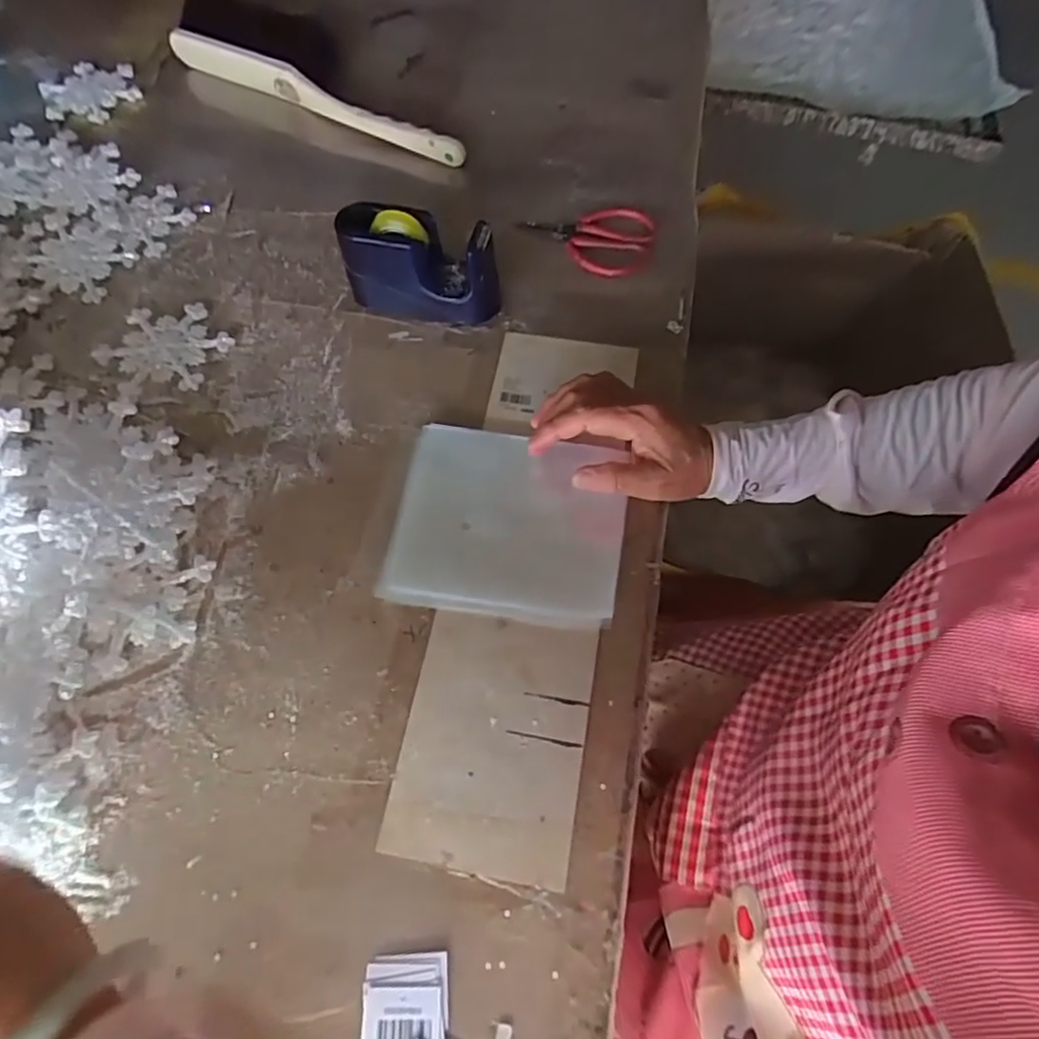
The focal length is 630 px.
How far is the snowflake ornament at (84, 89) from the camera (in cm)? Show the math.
Endpoints: (39, 90), (142, 95)
Real size ≈ 11.7 cm
Size in the image = sqrt((142 - 39)^2 + (95 - 90)^2) = 103 px
Depth = focal length * real size / size in the image = 630 * 11.7 / 103 = 71.6 cm
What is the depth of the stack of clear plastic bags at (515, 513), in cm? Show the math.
Endpoints: (397, 510), (621, 544)
Real size ≈ 17.0 cm
Size in the image = sqrt((621 - 397)^2 + (544 - 510)^2) = 227 px
Depth = focal length * real size / size in the image = 630 * 17.0 / 227 = 47.2 cm
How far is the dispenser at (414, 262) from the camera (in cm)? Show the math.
Endpoints: (341, 255), (498, 274)
Real size ≈ 13.5 cm
Size in the image = sqrt((498 - 341)^2 + (274 - 255)^2) = 158 px
Depth = focal length * real size / size in the image = 630 * 13.5 / 158 = 53.8 cm
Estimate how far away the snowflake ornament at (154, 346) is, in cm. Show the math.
Endpoints: (93, 350), (229, 350)
Real size ≈ 11.6 cm
Size in the image = 229 - 93 = 136 px
Depth = focal length * real size / size in the image = 630 * 11.6 / 136 = 53.7 cm
